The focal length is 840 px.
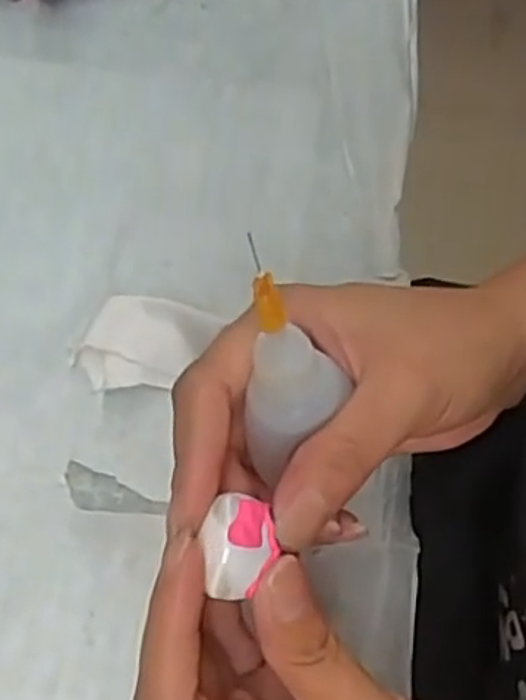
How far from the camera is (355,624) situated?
29.2cm

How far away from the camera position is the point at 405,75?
371mm

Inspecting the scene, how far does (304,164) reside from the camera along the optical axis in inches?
14.00

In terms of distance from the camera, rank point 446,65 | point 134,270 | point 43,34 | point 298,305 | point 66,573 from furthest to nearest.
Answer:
point 446,65, point 43,34, point 134,270, point 66,573, point 298,305

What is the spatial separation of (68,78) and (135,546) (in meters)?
0.203

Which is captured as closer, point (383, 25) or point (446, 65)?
point (383, 25)

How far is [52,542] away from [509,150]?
3.703 ft

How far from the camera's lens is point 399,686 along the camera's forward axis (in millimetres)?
285

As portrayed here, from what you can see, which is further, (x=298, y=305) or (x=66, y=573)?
(x=66, y=573)

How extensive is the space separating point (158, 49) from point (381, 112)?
100 mm

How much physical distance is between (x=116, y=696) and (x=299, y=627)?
0.112 meters

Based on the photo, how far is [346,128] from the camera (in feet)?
1.182

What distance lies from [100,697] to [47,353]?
0.417ft

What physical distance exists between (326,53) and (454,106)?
3.133 feet

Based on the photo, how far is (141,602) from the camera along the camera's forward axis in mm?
291

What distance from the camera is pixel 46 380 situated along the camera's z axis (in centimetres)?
31.7

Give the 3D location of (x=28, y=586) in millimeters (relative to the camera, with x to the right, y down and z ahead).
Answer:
(-83, 83, 290)

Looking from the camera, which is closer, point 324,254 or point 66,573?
point 66,573

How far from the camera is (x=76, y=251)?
33.5cm

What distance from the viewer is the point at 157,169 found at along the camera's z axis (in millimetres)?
353

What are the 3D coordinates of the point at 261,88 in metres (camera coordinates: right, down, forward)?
(-0.001, -0.110, 0.367)

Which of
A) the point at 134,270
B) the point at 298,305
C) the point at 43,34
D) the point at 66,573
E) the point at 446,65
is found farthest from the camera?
the point at 446,65

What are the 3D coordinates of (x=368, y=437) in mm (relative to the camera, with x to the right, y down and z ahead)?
(26, 22, 211)
